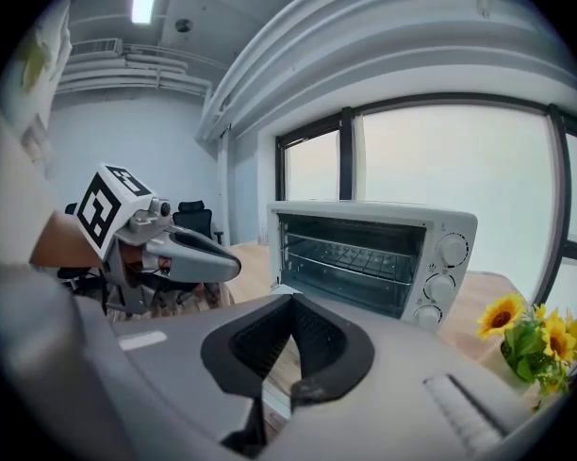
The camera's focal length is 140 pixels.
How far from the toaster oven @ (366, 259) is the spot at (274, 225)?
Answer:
~34 centimeters.
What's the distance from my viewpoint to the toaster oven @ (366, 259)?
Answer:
~46 centimeters.
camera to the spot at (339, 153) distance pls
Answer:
~104 centimeters.
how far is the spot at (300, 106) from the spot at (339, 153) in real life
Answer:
~51 centimeters.
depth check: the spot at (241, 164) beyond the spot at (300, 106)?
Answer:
Yep.
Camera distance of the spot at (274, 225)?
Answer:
~37 centimeters.
